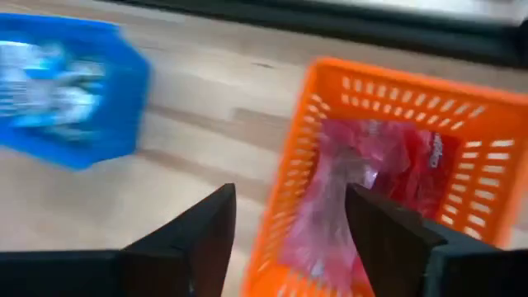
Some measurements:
For a straight-on approach to the orange basket at [326, 92], shift the end effector 2.6 centimeters right and 2.9 centimeters up.
Looking down the gripper's axis, the fingertips are behind the orange basket at [326, 92] by 7.9 centimeters.
